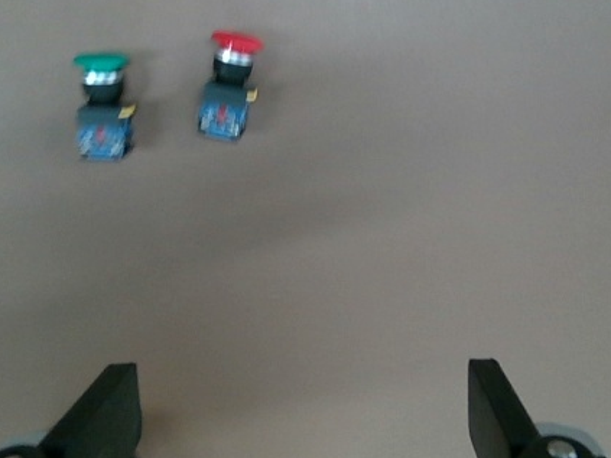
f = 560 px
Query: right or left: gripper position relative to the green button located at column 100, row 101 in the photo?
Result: right
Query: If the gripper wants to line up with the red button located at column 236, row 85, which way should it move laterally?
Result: left
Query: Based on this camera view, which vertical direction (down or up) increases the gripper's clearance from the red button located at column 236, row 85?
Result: down
